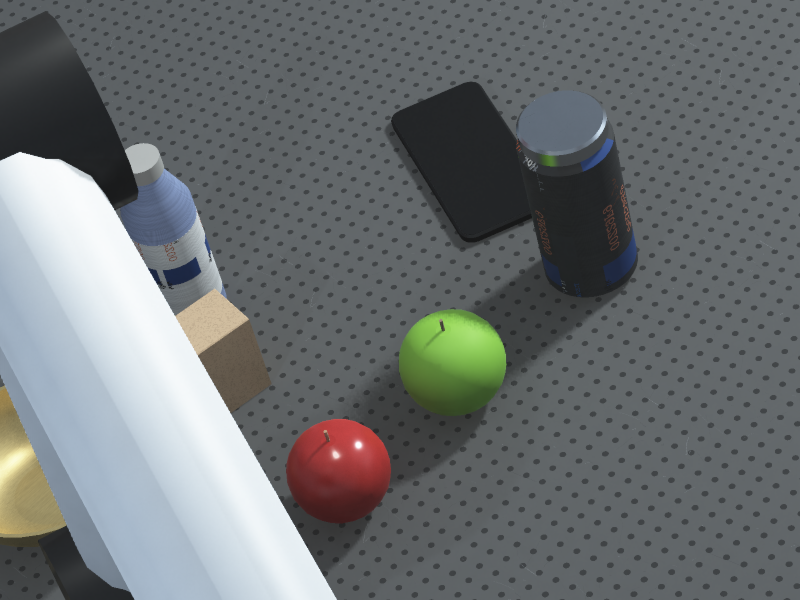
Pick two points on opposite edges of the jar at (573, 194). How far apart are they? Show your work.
Real span ≈ 6.8 cm
Opposite edges: (529, 204), (623, 183)
Span in the image = sqrt((623 - 529)^2 + (204 - 183)^2) = 96 px
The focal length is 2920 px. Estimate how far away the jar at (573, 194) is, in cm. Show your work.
Distance from the camera = focal length * real span / span in the image = 2920 * 6.8 / 96 = 206.8 cm
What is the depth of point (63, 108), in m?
1.459
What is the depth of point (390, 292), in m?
2.155
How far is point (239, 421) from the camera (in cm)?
209.8
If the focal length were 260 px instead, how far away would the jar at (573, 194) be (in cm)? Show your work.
Distance from the camera = focal length * real span / span in the image = 260 * 6.8 / 96 = 18.4 cm
